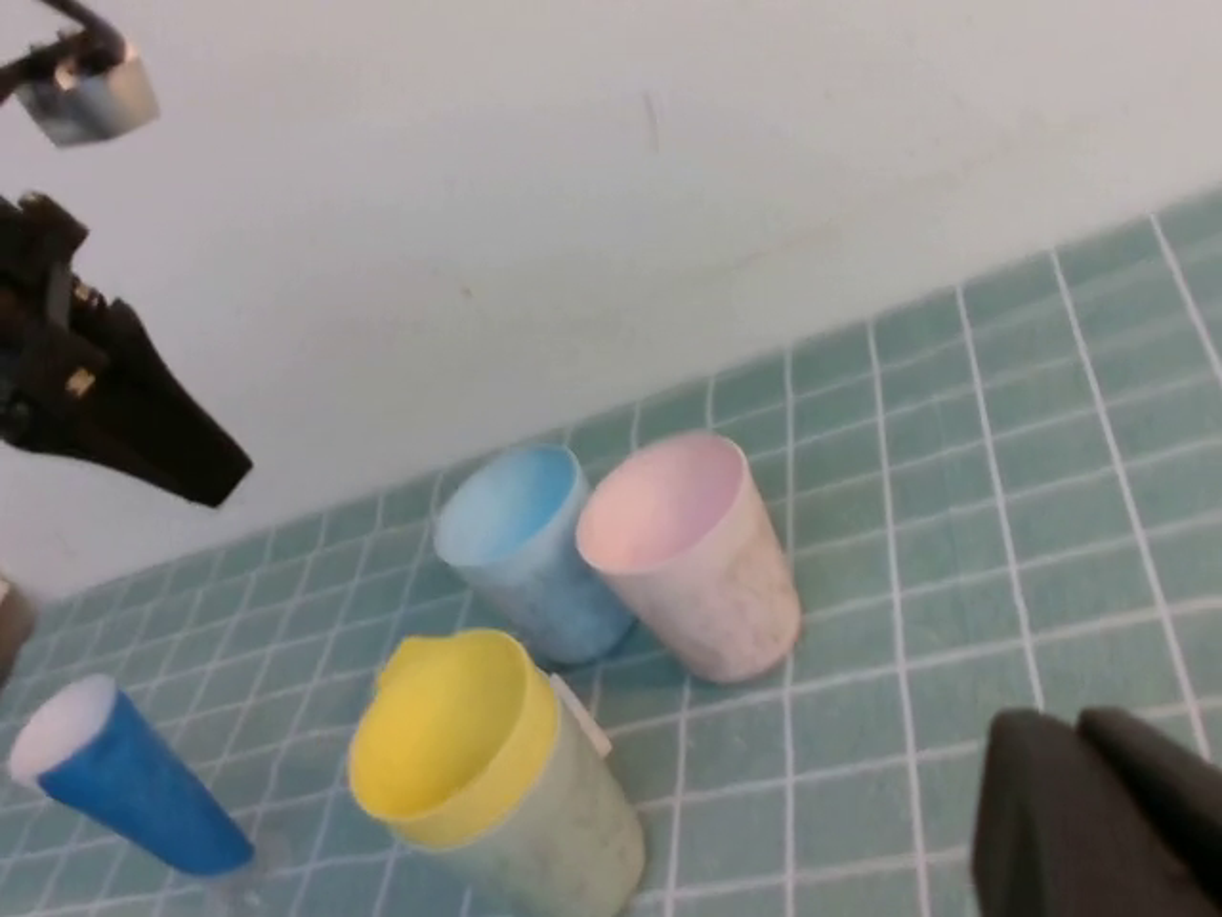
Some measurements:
What is the length of the pink cup seen at (x=684, y=488) at its widest or tallest, whichever is longer in mm?
103 millimeters.
Give me the width of the pink cup seen at (x=684, y=488), please. Give it in mm.
65 millimeters.
Estimate the true distance between the light blue cup seen at (x=506, y=526) and the yellow cup seen at (x=455, y=734). Give it in mm.
122 millimeters.
